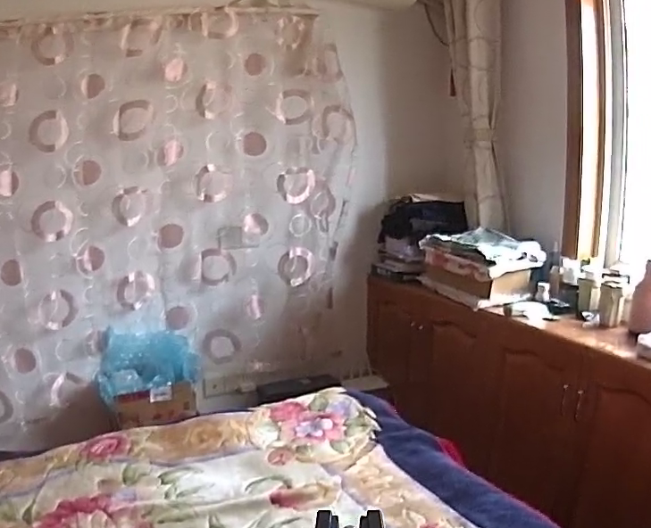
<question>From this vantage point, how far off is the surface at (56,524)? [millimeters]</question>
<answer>956</answer>
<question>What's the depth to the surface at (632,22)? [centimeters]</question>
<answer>176.4</answer>
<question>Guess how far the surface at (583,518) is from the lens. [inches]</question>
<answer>54.7</answer>
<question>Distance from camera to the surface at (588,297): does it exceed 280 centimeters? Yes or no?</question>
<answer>no</answer>
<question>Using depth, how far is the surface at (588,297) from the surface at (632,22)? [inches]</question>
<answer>44.3</answer>
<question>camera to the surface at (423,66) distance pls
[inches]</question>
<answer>95.4</answer>
